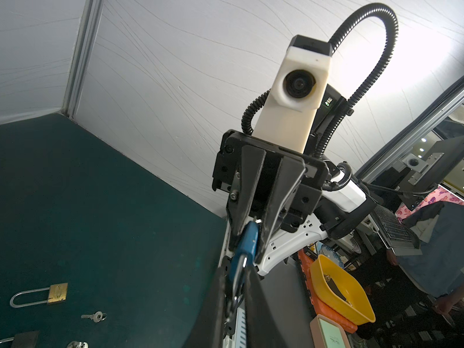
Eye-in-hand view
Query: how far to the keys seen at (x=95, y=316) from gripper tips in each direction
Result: 26.5 cm to the left, 32.2 cm down, 15.7 cm forward
